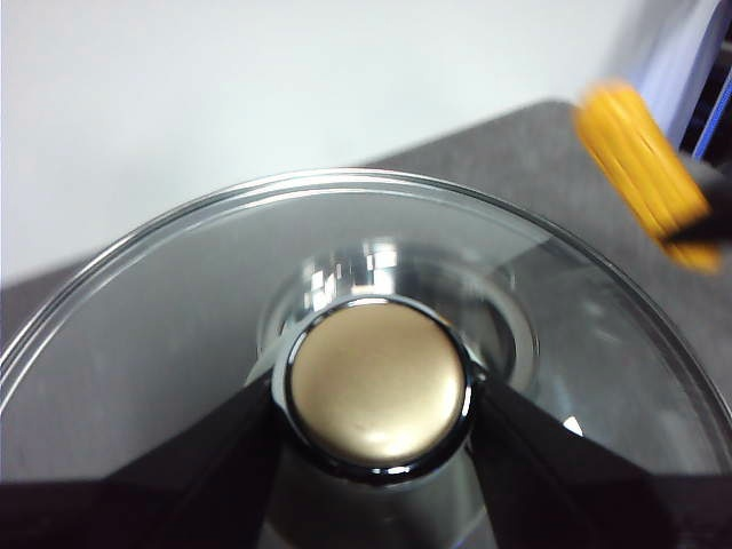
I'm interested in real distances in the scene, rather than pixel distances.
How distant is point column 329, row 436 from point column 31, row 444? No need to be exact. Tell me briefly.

Roughly 0.12 m in a straight line.

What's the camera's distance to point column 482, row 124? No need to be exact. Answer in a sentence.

That's 1.01 m.

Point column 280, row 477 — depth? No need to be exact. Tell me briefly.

Estimated at 0.11 m.

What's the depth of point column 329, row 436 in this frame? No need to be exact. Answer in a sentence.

That's 0.10 m.

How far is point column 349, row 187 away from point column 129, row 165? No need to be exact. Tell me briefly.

Somewhere around 0.57 m.

